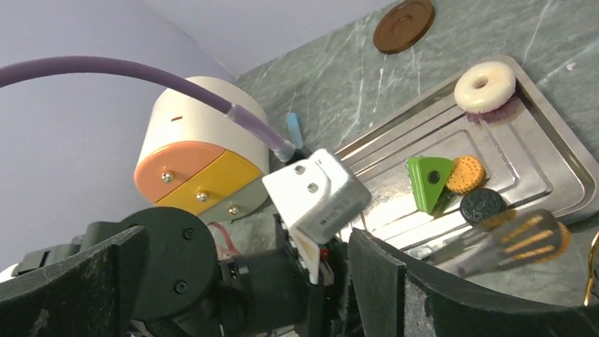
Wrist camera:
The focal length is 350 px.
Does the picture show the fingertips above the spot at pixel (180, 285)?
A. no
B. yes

B

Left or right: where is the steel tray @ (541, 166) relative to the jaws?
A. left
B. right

B

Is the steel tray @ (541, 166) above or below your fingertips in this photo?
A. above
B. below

A

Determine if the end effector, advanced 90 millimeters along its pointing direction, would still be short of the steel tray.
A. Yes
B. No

A

